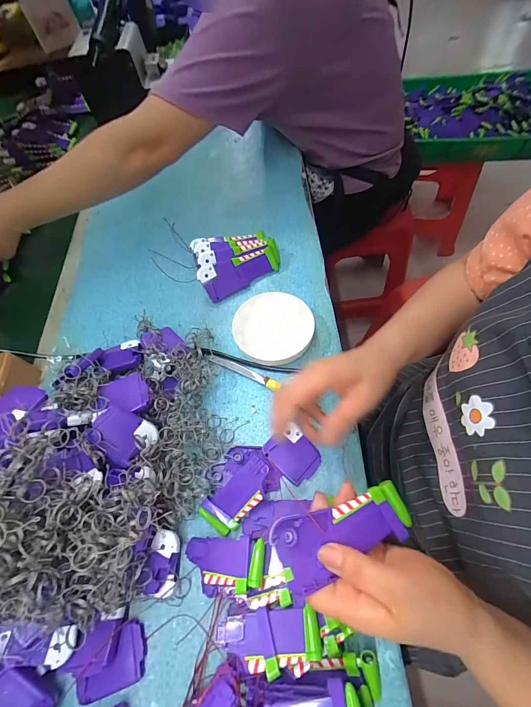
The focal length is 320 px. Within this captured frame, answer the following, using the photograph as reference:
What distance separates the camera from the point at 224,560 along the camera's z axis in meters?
0.31

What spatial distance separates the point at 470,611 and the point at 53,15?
4.456 ft

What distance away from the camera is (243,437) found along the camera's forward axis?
386 millimetres

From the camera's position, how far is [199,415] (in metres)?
0.39

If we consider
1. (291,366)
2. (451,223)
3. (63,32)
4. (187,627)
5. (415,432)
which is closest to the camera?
(187,627)

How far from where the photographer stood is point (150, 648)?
301 mm

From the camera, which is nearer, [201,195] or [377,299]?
[201,195]

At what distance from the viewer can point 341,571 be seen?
23.5 cm

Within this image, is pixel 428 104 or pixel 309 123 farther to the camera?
pixel 428 104

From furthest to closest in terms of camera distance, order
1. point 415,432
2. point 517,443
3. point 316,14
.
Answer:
point 316,14
point 415,432
point 517,443

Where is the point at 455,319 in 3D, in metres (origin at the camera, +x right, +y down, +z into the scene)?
(0.212, -0.038, 0.354)

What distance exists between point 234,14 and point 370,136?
0.32 m

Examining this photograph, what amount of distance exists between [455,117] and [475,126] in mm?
68

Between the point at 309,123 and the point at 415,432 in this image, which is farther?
the point at 309,123

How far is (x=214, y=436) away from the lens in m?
0.39

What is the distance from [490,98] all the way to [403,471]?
125.6 centimetres

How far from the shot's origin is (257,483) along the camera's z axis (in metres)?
0.33

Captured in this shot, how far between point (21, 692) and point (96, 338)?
14.64 inches

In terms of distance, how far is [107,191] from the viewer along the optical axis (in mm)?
497

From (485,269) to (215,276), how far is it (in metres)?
0.33

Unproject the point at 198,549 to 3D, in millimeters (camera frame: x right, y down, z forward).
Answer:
(-69, 201, 324)

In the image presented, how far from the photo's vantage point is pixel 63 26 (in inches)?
32.04

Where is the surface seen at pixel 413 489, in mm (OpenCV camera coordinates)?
(170, 156, 366)
